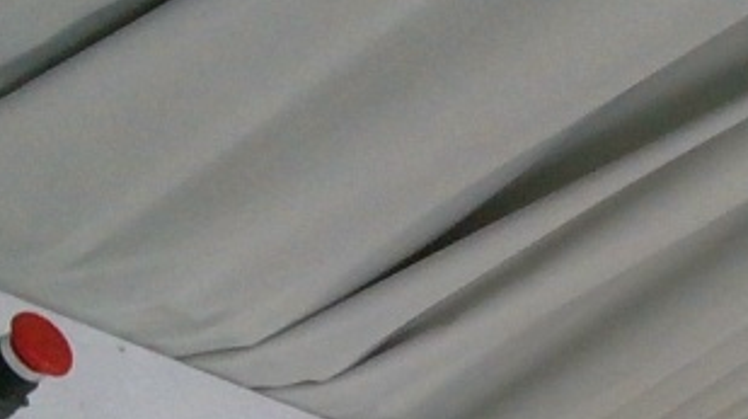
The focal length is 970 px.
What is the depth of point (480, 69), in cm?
60.4
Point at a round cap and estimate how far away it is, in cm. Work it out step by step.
Location: (39, 345)
Edges: (13, 318), (66, 371)
Span in pixels = √((66 − 13)² + (371 − 318)²) = 75 px
Actual span ≈ 3.7 cm
Depth = focal length × actual span / span in pixels = 970 × 3.7 / 75 = 47.9 cm
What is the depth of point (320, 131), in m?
0.60
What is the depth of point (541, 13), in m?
0.58
